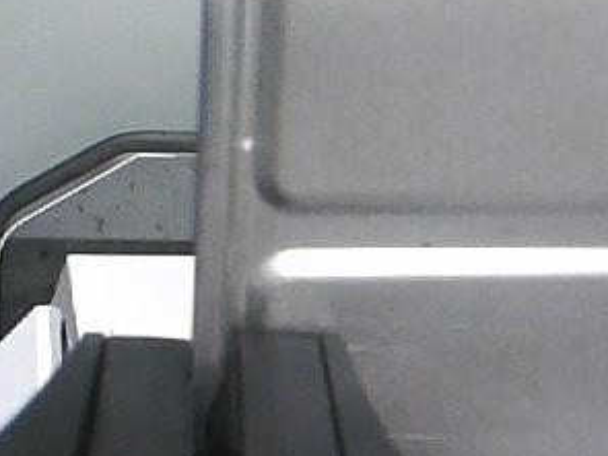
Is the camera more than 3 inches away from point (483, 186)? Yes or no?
yes
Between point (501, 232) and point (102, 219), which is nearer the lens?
point (501, 232)
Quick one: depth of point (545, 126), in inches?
5.6
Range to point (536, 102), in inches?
5.5
